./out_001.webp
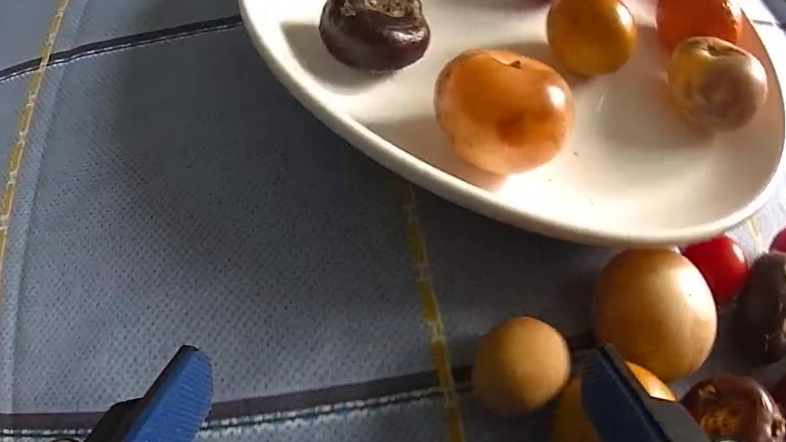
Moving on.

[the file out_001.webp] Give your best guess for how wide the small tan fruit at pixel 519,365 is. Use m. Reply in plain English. The small tan fruit at pixel 519,365: about 0.029 metres.
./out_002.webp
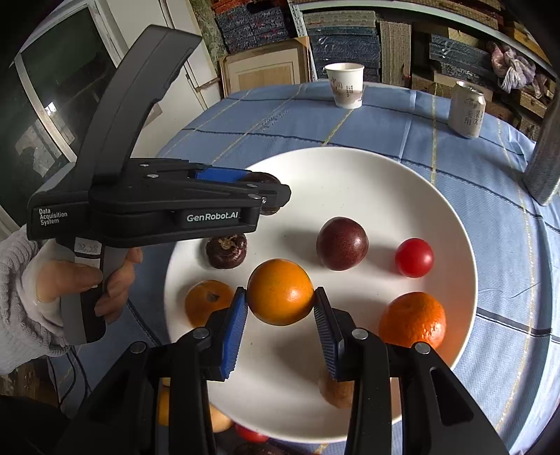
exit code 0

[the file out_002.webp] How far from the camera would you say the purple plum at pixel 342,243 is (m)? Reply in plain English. Around 0.143 metres.
